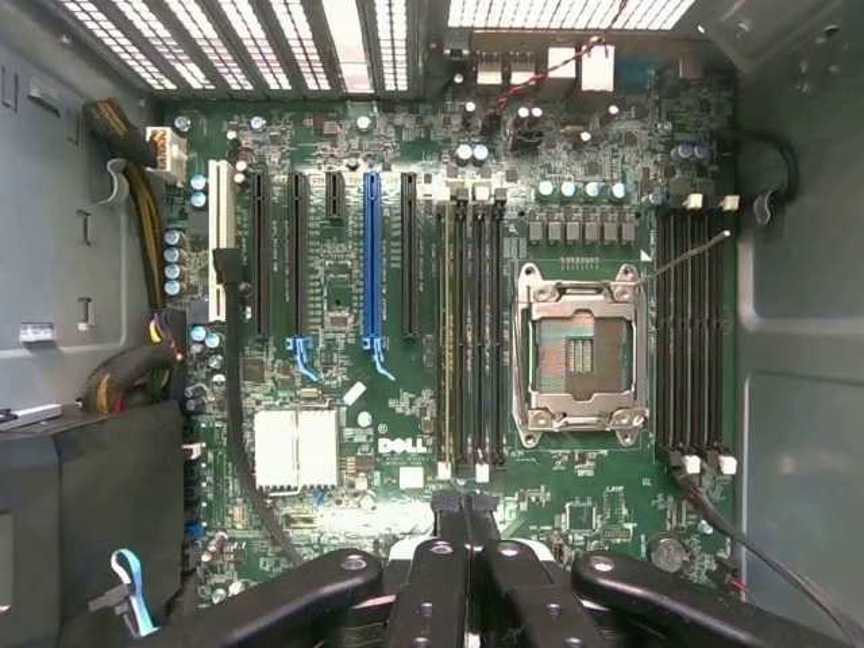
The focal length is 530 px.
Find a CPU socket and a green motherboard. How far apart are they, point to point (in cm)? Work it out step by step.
CPU socket: at (581, 331), depth ≈ 29.7 cm
Green motherboard: at (400, 357), depth ≈ 29.7 cm
Offset in the image plane ≈ 10.2 cm
Depth offset = 29.7 − 29.7 = 0.0 cm
Total distance = √(offset in the image plane² + depth offset²) = √(10.2² + 0.0²) = 10.2 cm
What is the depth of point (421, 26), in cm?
22.3
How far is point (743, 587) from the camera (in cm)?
29.7
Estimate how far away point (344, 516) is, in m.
0.296
